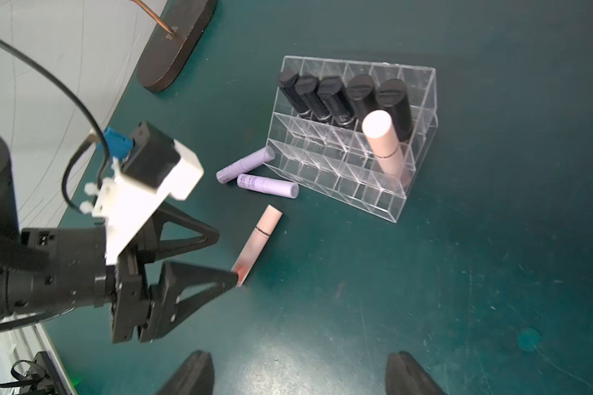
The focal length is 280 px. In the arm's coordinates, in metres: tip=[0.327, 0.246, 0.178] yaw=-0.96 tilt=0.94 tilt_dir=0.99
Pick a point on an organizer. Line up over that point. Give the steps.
Organizer: pixel (360, 195)
Going straight down, the gripper lands at: (384, 348)
Offset right in the picture ≈ -0.007 m
Offset up in the picture ≈ 0.132 m
Picture right, in the arm's axes = (cos(yaw), sin(yaw)) = (cos(-0.96), sin(-0.96)) = (0.574, -0.819)
Picture up, in the arm's axes = (-sin(yaw), cos(yaw)) = (0.819, 0.574)
Move = offset right · picture right + offset up · picture up = -0.007 · (0.574, -0.819) + 0.132 · (0.819, 0.574) = (0.104, 0.082) m
Target = tip + move = (0.327, 0.246) + (0.104, 0.082) = (0.431, 0.328) m
Distance to move = √(0.104² + 0.082²) = 0.132 m
Lined up to begin with (within 0.02 m)? 0.132 ≥ 0.02, so no
